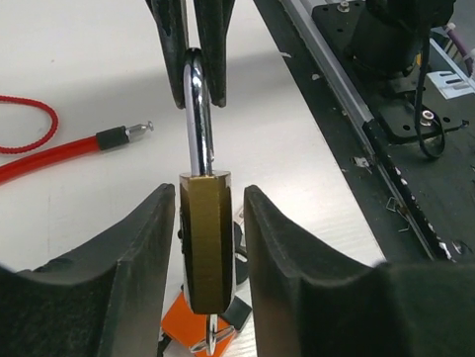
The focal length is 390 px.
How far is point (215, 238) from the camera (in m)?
0.108
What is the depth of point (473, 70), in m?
0.389
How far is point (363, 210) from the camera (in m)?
0.316
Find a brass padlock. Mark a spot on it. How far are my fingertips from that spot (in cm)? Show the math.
Where the fingertips would meet: at (206, 192), depth ≈ 14.9 cm
Brass padlock: at (206, 195), depth ≈ 10.8 cm
Forward = object depth − fingertip depth = 10.8 − 14.9 = -4.1 cm
Right of the fingertips ≈ 0.1 cm
Down from the fingertips ≈ -0.4 cm
Total distance = √(forward² + right² + down²) = √((-4.1)² + 0.1² + (-0.4)²) = 4.1 cm
